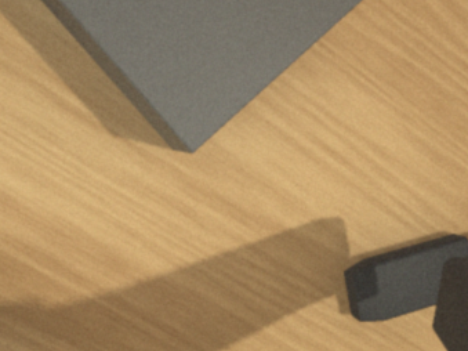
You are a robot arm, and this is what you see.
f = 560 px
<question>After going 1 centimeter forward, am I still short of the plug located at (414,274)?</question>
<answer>Yes.</answer>
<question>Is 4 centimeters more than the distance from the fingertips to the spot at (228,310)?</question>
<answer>Yes.</answer>
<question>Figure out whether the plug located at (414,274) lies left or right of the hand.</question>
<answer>Right.</answer>
